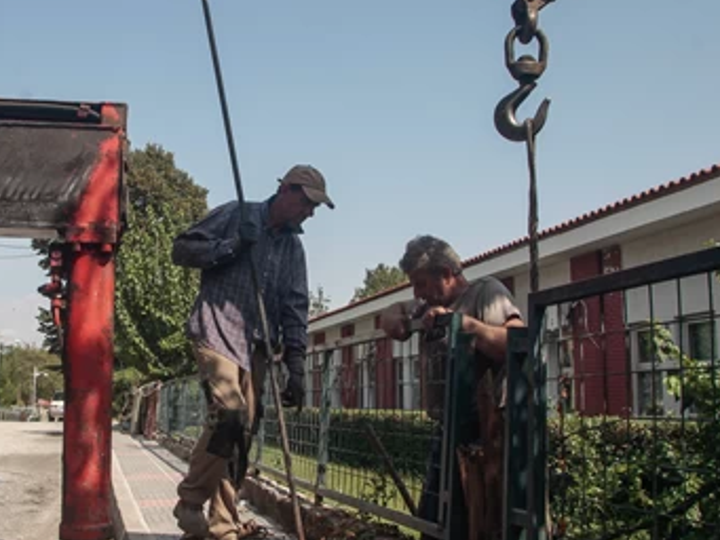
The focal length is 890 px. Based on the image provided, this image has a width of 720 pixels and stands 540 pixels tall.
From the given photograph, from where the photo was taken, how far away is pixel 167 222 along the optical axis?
97.2 ft

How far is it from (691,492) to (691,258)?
811 millimetres

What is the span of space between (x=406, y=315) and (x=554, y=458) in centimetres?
132

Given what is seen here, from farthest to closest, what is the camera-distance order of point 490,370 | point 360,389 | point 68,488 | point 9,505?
point 9,505
point 360,389
point 490,370
point 68,488

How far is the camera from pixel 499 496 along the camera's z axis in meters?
3.56

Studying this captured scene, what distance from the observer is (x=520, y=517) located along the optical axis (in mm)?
3225

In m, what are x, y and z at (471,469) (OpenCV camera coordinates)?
(0.45, 0.82, 3.73)

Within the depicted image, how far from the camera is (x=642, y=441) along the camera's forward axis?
2997 mm

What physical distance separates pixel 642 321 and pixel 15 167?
2054 mm

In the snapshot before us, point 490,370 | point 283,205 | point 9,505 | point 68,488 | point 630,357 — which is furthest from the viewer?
point 9,505

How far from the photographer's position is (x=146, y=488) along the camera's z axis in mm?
8172

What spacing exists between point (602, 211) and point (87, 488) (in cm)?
979

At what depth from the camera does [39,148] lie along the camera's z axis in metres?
2.74

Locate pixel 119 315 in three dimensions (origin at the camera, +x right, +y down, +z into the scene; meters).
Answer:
(-7.08, 1.34, 25.53)

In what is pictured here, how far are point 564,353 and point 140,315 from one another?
23.3 metres

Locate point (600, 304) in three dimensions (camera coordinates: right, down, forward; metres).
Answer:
(0.77, 0.12, 3.04)

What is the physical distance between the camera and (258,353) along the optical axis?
183 inches

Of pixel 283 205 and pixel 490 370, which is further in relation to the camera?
pixel 283 205

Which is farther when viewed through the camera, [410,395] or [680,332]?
[410,395]

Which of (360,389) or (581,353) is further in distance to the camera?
(360,389)

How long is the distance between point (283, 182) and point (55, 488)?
6.37 meters

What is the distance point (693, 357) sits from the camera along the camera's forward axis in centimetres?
293

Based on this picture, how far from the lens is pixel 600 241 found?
11998mm
